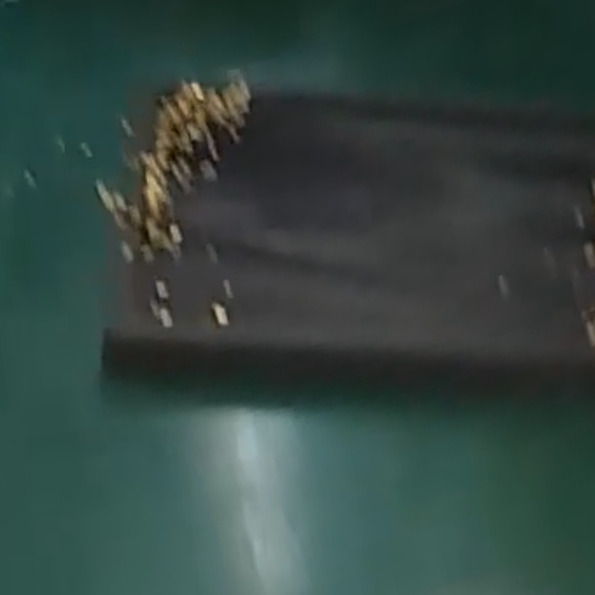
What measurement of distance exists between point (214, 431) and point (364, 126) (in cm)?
17.8

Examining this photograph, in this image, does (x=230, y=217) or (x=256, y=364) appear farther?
(x=230, y=217)

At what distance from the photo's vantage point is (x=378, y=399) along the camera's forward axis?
379 millimetres

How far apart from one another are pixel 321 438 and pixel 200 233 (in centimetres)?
9.9

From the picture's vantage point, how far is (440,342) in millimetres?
386

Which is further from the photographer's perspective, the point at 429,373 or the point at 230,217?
the point at 230,217

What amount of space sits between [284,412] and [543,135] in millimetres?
197

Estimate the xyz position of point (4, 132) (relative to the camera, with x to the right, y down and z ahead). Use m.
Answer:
(-0.130, -0.073, 0.464)

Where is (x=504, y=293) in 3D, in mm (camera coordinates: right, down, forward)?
(82, -2, 413)

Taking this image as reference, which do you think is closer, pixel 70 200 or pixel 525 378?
pixel 525 378

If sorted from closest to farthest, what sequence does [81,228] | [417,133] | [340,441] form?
[340,441] → [81,228] → [417,133]

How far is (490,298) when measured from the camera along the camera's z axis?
41.1 cm

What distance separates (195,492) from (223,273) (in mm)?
89

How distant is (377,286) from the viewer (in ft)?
1.335

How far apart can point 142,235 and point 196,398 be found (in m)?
0.077

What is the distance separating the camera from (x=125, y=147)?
44.0 centimetres

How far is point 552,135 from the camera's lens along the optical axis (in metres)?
0.483

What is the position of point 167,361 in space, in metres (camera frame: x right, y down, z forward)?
(-0.046, 0.023, 0.371)

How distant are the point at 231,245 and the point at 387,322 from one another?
70 millimetres

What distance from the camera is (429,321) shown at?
0.394 metres

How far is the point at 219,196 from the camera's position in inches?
17.09

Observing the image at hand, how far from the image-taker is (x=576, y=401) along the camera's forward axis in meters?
0.393

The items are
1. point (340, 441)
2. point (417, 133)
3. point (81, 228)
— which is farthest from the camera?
point (417, 133)
